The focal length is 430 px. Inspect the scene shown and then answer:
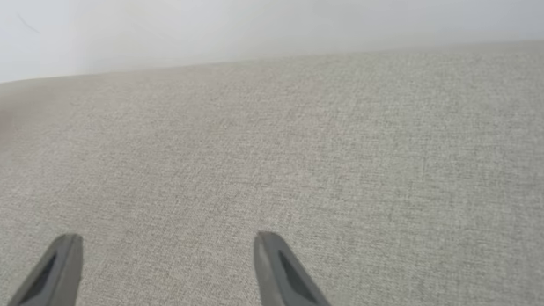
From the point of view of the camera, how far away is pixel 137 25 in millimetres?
558

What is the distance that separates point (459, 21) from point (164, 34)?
12.84 inches

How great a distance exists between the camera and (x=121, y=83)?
389mm

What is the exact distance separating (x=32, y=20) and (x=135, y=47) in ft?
0.574

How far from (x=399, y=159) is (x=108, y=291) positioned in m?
0.153

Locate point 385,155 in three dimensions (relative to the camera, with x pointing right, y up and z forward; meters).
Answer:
(0.055, -0.002, 0.231)

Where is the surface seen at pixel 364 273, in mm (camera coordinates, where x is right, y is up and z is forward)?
(36, -48, 176)

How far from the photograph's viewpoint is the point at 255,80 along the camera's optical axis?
336 mm

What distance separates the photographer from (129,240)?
0.679ft

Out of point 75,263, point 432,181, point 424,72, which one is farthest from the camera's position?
point 424,72

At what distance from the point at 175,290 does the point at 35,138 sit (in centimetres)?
21.4

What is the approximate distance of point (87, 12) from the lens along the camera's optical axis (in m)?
0.566

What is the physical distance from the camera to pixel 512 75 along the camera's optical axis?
28.0cm

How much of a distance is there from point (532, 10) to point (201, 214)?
0.380 meters

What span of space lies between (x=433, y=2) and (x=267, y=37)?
169 millimetres

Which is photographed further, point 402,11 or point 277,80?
point 402,11

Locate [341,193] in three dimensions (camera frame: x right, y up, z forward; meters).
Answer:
(0.031, -0.020, 0.213)

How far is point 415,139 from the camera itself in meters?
0.238

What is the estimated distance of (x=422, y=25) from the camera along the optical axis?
0.476 m

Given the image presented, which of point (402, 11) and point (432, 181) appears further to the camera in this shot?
point (402, 11)

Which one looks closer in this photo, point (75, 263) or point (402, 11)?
point (75, 263)

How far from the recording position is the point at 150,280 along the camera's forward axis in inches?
7.31

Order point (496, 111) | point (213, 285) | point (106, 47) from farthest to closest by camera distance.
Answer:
point (106, 47), point (496, 111), point (213, 285)
